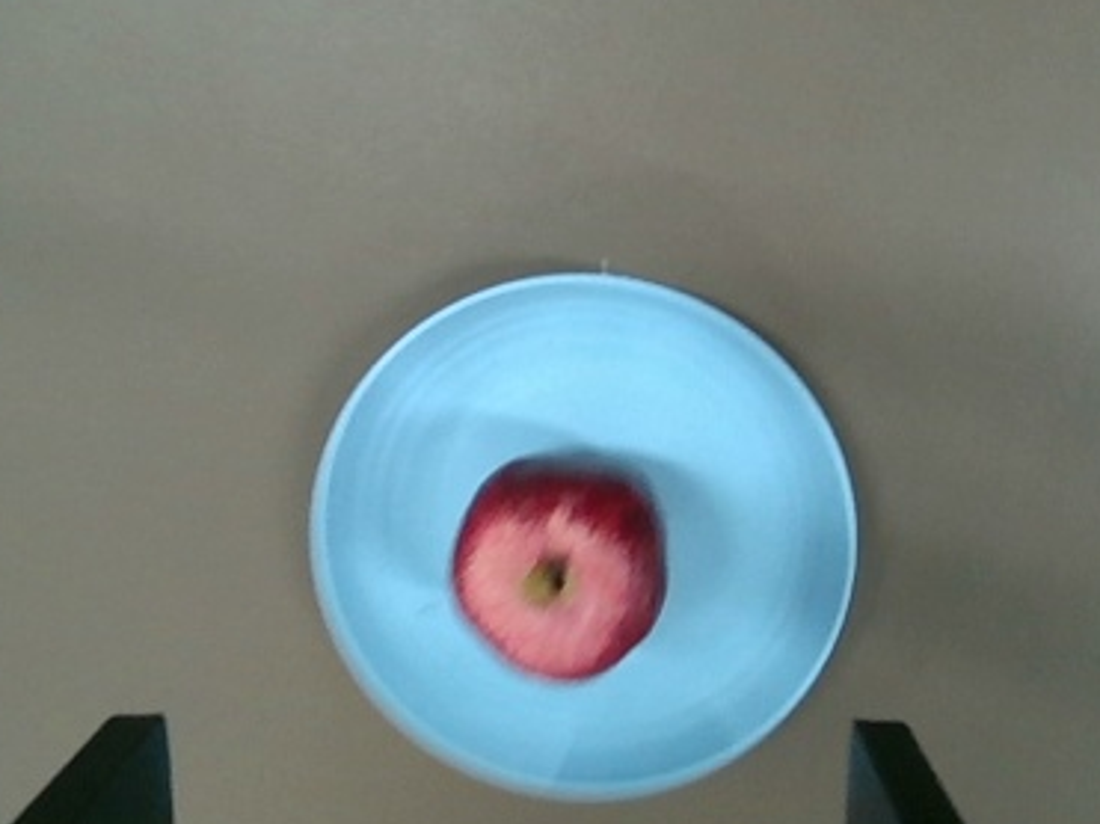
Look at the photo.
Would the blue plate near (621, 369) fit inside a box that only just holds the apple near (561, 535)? No.
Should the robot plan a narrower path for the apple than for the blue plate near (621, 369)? Yes.
